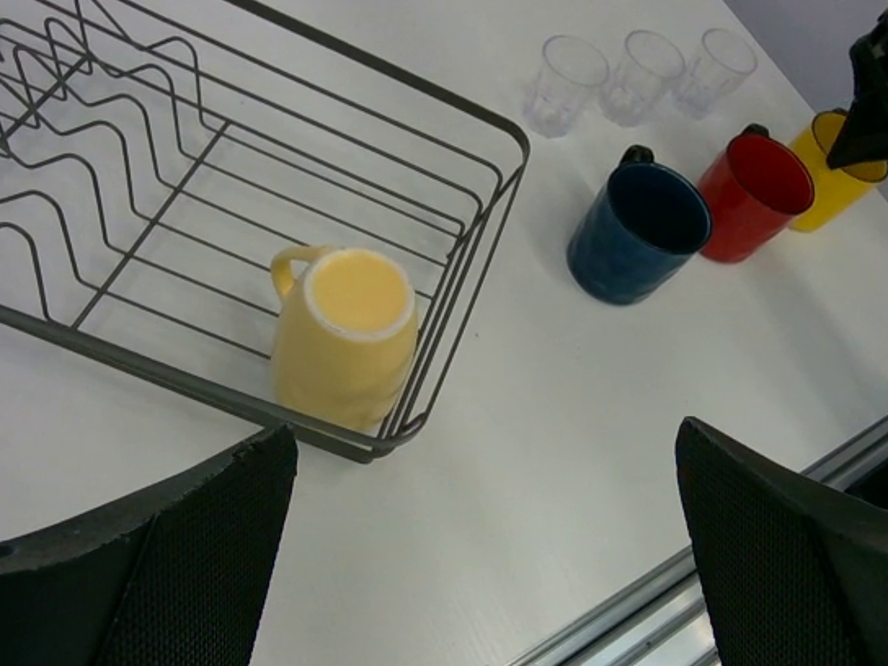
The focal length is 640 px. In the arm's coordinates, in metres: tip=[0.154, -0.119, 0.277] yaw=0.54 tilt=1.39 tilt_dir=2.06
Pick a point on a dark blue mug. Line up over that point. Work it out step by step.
Dark blue mug: at (629, 265)
Spot straight below the gripper: (349, 596)
Gap right in the picture ≈ 0.178 m
Gap up in the picture ≈ 0.234 m
Picture right, in the arm's axes = (cos(yaw), sin(yaw)) = (cos(0.54), sin(0.54)) = (0.858, 0.514)
Picture up, in the arm's axes = (-sin(yaw), cos(yaw)) = (-0.514, 0.858)
Move = gap right × picture right + gap up × picture up = 0.178 × (0.858, 0.514) + 0.234 × (-0.514, 0.858) = (0.032, 0.292) m
New position = tip + move = (0.154, -0.119) + (0.032, 0.292) = (0.186, 0.173) m
Length of the move = √(0.032² + 0.292²) = 0.294 m
Lined up already (within 0.02 m)? 0.294 ≥ 0.02, so no
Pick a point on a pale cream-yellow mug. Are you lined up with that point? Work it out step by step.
Pale cream-yellow mug: at (345, 335)
Spot straight below the gripper: (349, 596)
Gap right in the picture ≈ -0.027 m
Gap up in the picture ≈ 0.101 m
Picture right, in the arm's axes = (cos(yaw), sin(yaw)) = (cos(0.54), sin(0.54)) = (0.858, 0.514)
Picture up, in the arm's axes = (-sin(yaw), cos(yaw)) = (-0.514, 0.858)
Move = gap right × picture right + gap up × picture up = -0.027 × (0.858, 0.514) + 0.101 × (-0.514, 0.858) = (-0.075, 0.073) m
New position = tip + move = (0.154, -0.119) + (-0.075, 0.073) = (0.079, -0.046) m
Length of the move = √((-0.075)² + 0.073²) = 0.105 m
Lined up (within 0.02 m)? 0.105 ≥ 0.02, so no
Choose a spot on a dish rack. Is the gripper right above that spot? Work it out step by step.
Dish rack: at (146, 154)
Spot straight below the gripper: (349, 596)
Gap right in the picture ≈ -0.177 m
Gap up in the picture ≈ 0.289 m
Picture right, in the arm's axes = (cos(yaw), sin(yaw)) = (cos(0.54), sin(0.54)) = (0.858, 0.514)
Picture up, in the arm's axes = (-sin(yaw), cos(yaw)) = (-0.514, 0.858)
Move = gap right × picture right + gap up × picture up = -0.177 × (0.858, 0.514) + 0.289 × (-0.514, 0.858) = (-0.300, 0.157) m
New position = tip + move = (0.154, -0.119) + (-0.300, 0.157) = (-0.146, 0.038) m
Length of the move = √((-0.300)² + 0.157²) = 0.339 m
Lined up (within 0.02 m)? 0.339 ≥ 0.02, so no
